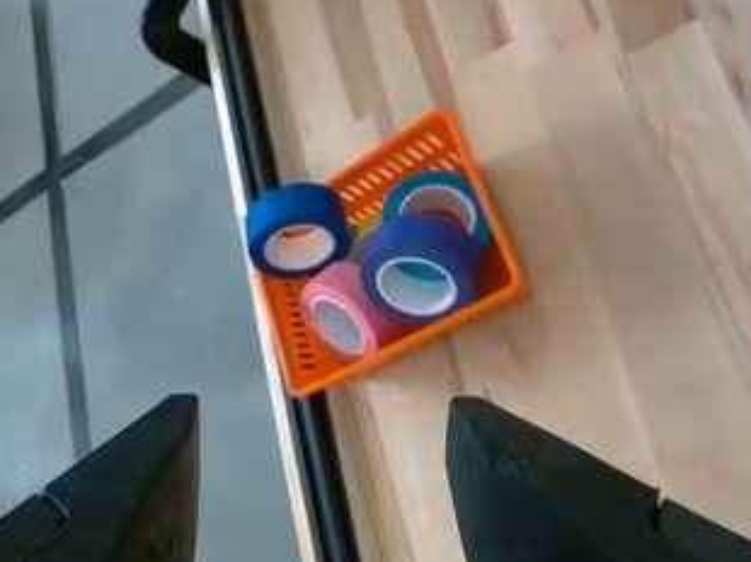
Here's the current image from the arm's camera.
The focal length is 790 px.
**Estimate how far from the lens the tape rolls @ (376, 257) is. Answer in meters. Just the number.**
0.411

**the tape rolls @ (376, 257), width
Answer in meters. Just the number.**
0.061

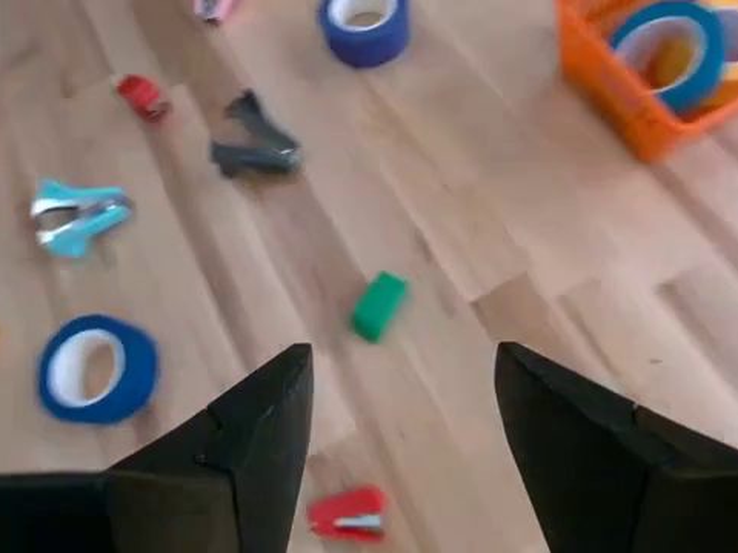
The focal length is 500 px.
**Estimate how far from the lens the green block @ (382, 304) is. Answer in meters. Just the number.**
0.274

**the green block @ (382, 304), width
Answer in meters. Just the number.**
0.022

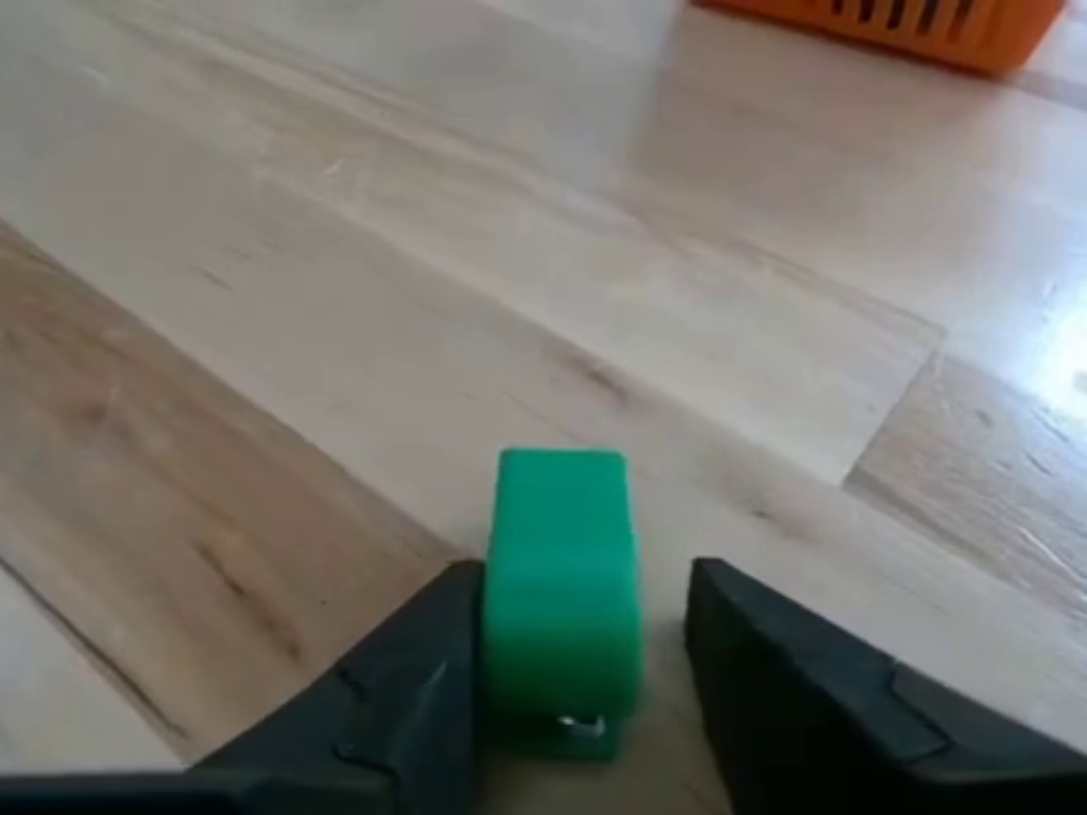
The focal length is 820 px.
**Estimate how far from the lens the small green block @ (562, 584) is. Answer in meters. Just the number.**
0.088

**the small green block @ (562, 584), width
Answer in meters. Just the number.**
0.017

